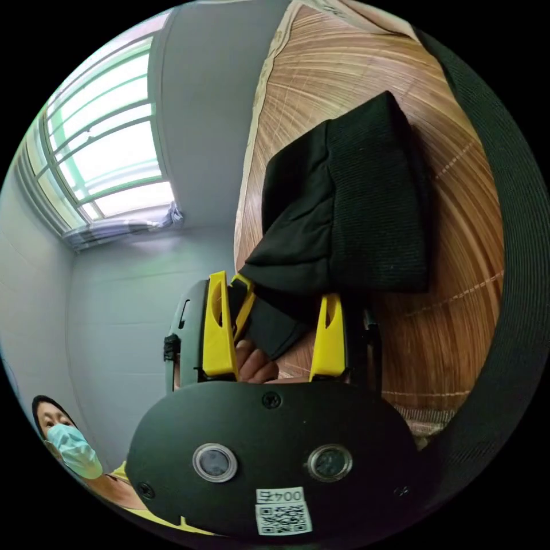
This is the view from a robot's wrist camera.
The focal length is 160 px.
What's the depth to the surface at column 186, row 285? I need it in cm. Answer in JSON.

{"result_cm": 175.8}

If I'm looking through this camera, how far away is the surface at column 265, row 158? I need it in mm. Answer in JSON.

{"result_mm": 432}

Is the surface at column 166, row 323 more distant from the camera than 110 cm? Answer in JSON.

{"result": true}

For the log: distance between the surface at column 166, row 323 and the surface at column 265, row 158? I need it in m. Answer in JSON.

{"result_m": 1.761}

